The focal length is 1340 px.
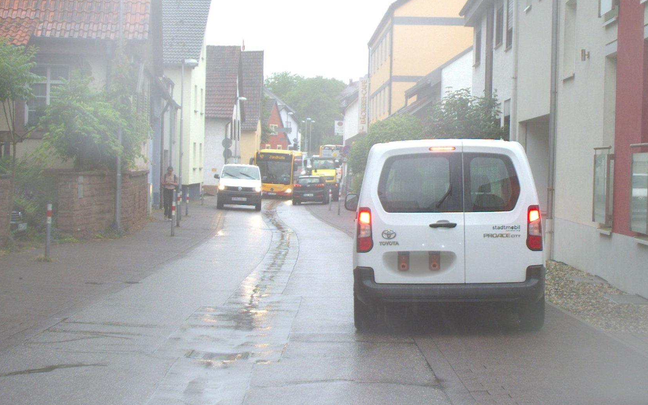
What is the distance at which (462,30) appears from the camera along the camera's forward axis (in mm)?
63481

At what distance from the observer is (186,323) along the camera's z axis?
43.2 feet

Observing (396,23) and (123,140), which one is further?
(396,23)

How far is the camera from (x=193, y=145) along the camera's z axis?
63125 mm

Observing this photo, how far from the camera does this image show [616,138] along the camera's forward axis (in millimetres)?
18656

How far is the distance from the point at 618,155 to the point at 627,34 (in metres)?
1.72

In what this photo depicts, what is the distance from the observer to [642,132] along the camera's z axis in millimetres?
16865

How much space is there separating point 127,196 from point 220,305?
43.5ft

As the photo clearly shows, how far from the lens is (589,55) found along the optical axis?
69.0ft

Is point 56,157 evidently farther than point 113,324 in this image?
Yes

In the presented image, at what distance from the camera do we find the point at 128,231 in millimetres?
27699

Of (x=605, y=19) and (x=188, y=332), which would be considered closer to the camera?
(x=188, y=332)

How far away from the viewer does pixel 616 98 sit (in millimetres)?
18687

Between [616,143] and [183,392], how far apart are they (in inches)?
433

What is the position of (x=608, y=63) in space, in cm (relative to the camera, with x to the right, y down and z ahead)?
(413, -201, 1944)

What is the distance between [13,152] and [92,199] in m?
3.98

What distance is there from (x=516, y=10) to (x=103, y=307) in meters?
20.1

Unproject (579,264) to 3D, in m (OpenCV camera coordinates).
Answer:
(4.11, 0.99, 21.54)

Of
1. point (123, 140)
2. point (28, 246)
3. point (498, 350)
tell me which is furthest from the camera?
point (123, 140)

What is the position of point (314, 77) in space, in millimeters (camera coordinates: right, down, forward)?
(-85, -1116, 11951)

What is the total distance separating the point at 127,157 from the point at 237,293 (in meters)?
12.2

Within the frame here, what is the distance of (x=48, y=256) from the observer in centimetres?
2072

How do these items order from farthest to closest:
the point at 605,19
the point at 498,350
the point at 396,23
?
the point at 396,23, the point at 605,19, the point at 498,350
